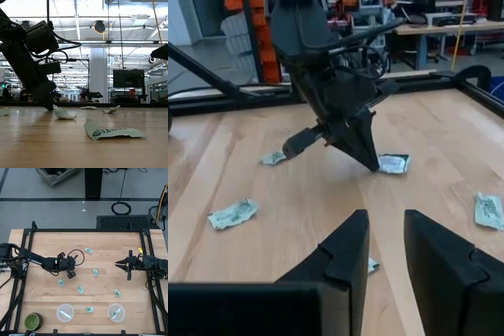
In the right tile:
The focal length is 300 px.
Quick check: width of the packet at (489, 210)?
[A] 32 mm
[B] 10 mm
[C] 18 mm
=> A
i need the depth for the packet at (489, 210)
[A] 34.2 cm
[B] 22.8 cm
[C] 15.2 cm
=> A
